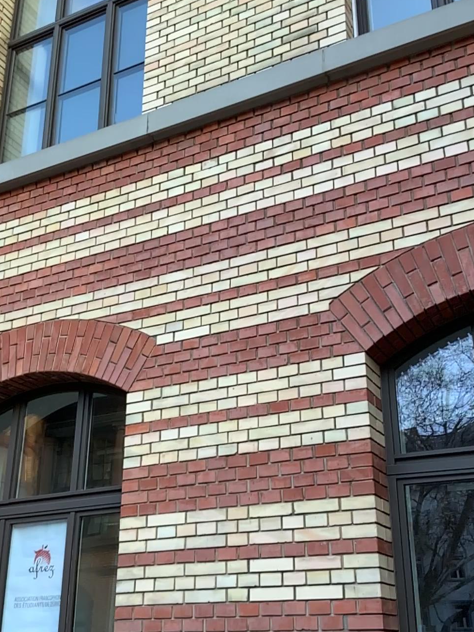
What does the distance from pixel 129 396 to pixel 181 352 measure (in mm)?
445

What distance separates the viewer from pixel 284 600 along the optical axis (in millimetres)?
3931

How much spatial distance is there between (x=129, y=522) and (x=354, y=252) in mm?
2037

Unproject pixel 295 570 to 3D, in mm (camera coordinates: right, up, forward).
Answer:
(299, -1293, 3954)

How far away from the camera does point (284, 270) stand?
4646 mm

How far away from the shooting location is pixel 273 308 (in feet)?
15.1

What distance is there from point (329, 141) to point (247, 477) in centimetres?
209

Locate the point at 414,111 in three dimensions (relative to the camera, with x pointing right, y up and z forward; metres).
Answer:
(1.04, 1.19, 4.62)

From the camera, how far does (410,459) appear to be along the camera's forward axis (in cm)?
414

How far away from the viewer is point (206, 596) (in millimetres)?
4147

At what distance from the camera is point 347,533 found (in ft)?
12.8

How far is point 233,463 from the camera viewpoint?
4.36m

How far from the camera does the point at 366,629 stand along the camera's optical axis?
367cm

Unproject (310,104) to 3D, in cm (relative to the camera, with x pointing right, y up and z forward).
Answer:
(47, 134, 501)

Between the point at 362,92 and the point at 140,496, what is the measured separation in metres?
2.78

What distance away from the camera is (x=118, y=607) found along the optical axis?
172 inches
